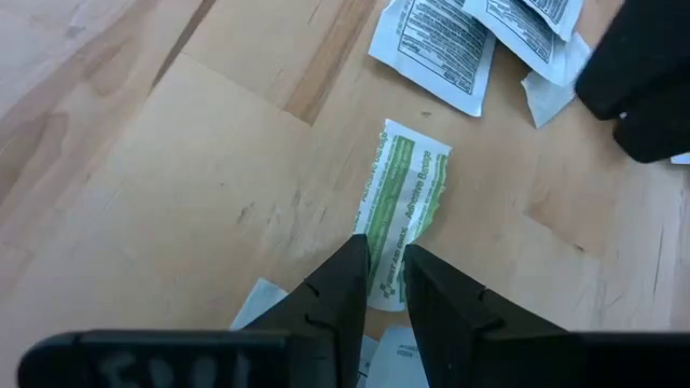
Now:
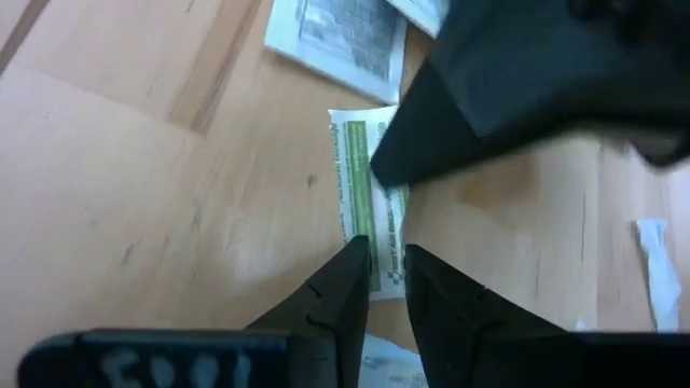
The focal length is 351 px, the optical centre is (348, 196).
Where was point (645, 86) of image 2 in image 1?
moved
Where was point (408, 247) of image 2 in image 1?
on the gripper
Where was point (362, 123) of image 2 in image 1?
moved
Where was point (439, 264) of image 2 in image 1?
on the gripper
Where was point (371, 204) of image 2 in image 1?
moved
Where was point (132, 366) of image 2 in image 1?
on the gripper
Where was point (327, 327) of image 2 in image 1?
on the gripper
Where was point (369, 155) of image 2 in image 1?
moved
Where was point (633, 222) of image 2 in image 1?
out of view
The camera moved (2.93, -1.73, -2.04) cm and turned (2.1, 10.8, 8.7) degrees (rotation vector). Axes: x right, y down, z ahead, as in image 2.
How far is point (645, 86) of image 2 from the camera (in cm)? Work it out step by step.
Match in image 1: it moved, so can't triangulate
Depth by eye ≈ 7.0 cm
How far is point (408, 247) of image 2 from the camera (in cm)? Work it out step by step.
Match in image 1: it moves with the camera, so can't triangulate
Depth by eye ≈ 10.3 cm
